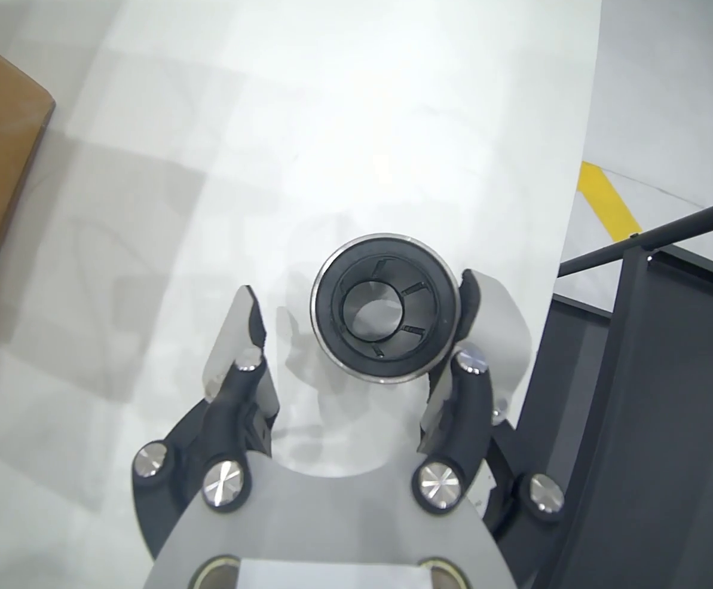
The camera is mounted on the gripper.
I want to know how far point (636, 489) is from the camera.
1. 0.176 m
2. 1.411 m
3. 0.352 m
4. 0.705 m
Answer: 3
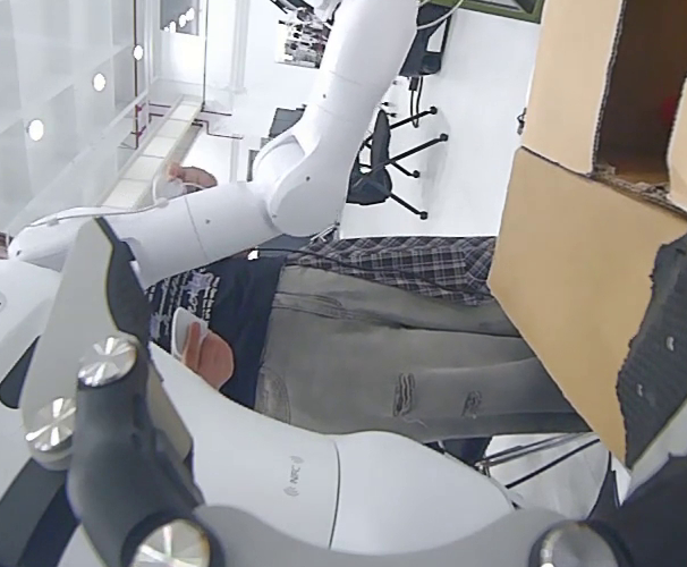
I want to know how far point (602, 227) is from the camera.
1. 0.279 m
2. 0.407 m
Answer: 1
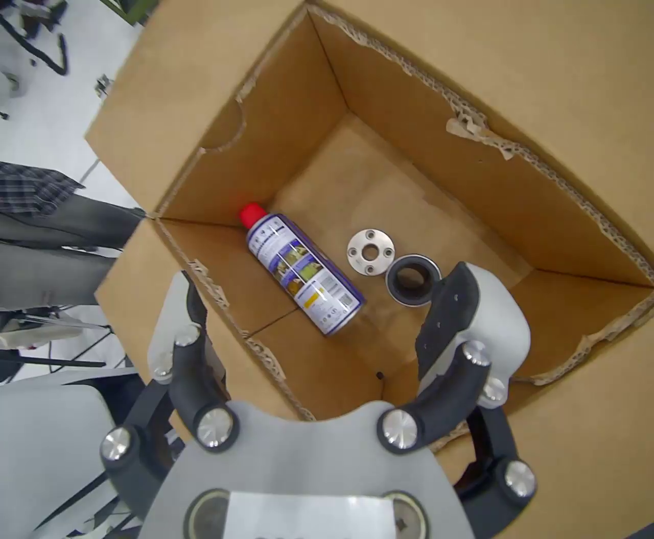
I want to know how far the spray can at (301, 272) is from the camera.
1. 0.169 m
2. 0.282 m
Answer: 2
